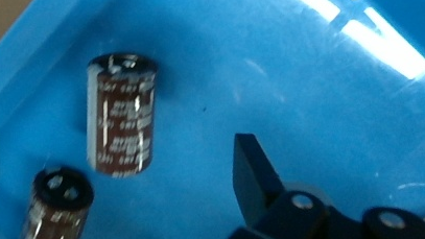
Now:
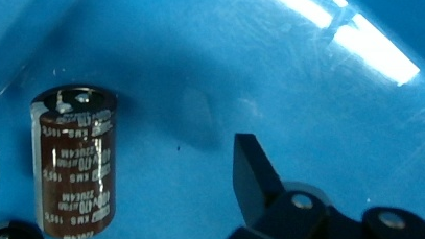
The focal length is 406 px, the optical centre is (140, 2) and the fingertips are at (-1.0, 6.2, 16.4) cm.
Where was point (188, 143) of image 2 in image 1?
[213, 106]
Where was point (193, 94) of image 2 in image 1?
[219, 63]
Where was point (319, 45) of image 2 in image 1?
[326, 26]
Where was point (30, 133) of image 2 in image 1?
[86, 90]
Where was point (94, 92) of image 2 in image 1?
[139, 58]
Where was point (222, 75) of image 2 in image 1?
[244, 47]
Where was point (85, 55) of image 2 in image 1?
[130, 28]
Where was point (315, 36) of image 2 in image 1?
[323, 18]
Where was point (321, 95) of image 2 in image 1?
[329, 70]
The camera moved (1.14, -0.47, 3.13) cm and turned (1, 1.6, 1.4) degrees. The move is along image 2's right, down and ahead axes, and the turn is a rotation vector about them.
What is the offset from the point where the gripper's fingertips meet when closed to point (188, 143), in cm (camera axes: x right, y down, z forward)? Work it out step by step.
In image 1: (213, 106)
Lens distortion: small
Without the rotation = (213, 106) rotated by (-1, -1.6, -1.4) degrees = (204, 111)
Disparity in y = 111 − 143 = -32 px
Pixels from centre = 111 − 2 = 109 px
Depth = (focal length × move down − pixels from centre × move ahead) ÷ disparity = (406 × (-0.47) − 109 × 3.13) ÷ (-32) = (-190.82 − 341.17) ÷ (-32) = -531.99 ÷ (-32) = 16.6 cm
Right of the camera = (x − centre x) × depth ÷ focal length = (188 − 140) × 16.6 ÷ 406 = 2.0 cm
Down from the camera = (y − centre y) × depth ÷ focal length = (143 − 2) × 16.6 ÷ 406 = 5.8 cm
From the fingertips = (right, down, depth) − fingertips = (2.0, 5.8, 16.6) − (-1.0, 6.2, 16.4) = (3.0, -0.4, 0.2) cm
If I closed now, would that point be between the fingertips? maybe
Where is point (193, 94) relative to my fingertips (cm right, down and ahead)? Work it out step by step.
In image 1: (219, 63)
Lens distortion: small
Without the rotation = (219, 63) rotated by (-1, -1.6, -1.4) degrees = (209, 68)
Disparity in y = 68 − 94 = -26 px
Pixels from centre = 68 − 2 = 66 px
Depth = (focal length × move down − pixels from centre × move ahead) ÷ disparity = (406 × (-0.47) − 66 × 3.13) ÷ (-26) = (-190.82 − 206.58) ÷ (-26) = -397.4 ÷ (-26) = 15.3 cm
Right of the camera = (x − centre x) × depth ÷ focal length = (193 − 140) × 15.3 ÷ 406 = 2.0 cm
Down from the camera = (y − centre y) × depth ÷ focal length = (94 − 2) × 15.3 ÷ 406 = 3.5 cm
From the fingertips = (right, down, depth) − fingertips = (2.0, 3.5, 15.3) − (-1.0, 6.2, 16.4) = (3.0, -2.7, -1.1) cm
If I closed now, would that point be between the fingertips? no
